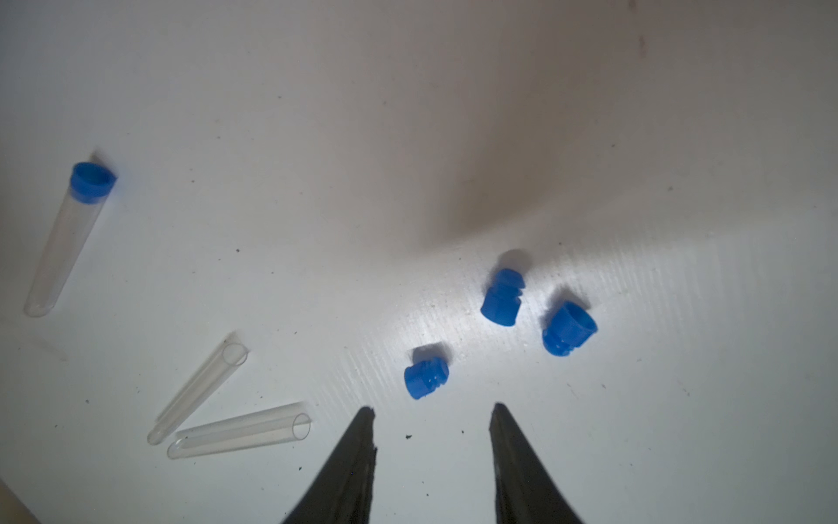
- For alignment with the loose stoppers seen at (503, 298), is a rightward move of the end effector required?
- yes
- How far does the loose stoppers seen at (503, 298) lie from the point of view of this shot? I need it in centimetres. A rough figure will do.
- 13 centimetres
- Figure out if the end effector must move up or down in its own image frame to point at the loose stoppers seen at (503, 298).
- up
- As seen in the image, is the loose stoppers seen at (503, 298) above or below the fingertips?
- above
